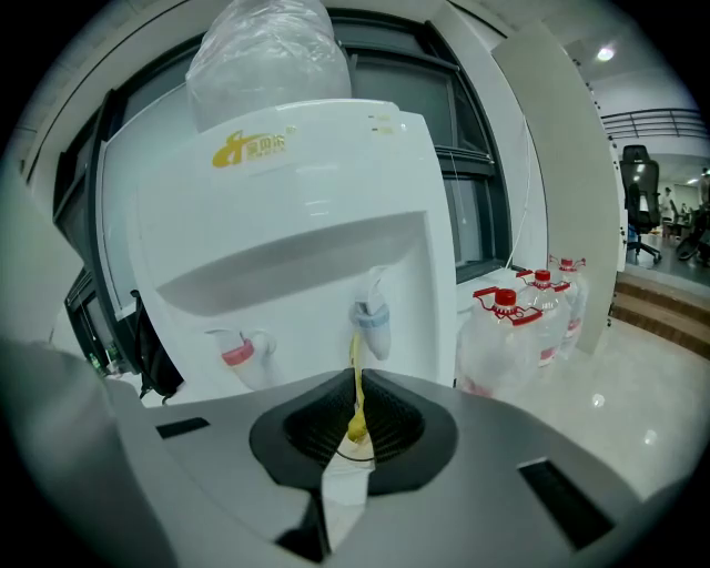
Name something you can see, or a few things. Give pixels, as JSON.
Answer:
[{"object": "white water dispenser", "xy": [301, 223]}, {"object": "blue tap", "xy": [372, 316]}]

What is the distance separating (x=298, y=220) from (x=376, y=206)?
0.059 m

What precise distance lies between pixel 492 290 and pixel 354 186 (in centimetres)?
62.1

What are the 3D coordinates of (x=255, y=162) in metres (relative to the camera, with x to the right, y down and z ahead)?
(-0.073, -0.088, 0.095)

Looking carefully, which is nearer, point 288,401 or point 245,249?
point 288,401

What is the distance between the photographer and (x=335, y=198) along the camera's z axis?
0.114 metres

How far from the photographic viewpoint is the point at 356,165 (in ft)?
0.368

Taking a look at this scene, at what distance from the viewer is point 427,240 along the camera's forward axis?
139 millimetres

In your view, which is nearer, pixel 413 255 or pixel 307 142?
pixel 307 142

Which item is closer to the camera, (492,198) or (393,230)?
(393,230)

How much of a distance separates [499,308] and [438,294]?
430 millimetres

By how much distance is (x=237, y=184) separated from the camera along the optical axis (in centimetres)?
9.5

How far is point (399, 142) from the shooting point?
11.5 centimetres

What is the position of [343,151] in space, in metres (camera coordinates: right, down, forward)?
(-0.010, -0.100, 0.108)

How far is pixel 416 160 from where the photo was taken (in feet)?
0.396

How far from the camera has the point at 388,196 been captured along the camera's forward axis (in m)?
0.123

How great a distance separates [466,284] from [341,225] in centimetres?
101.8

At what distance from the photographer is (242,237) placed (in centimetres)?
10.5
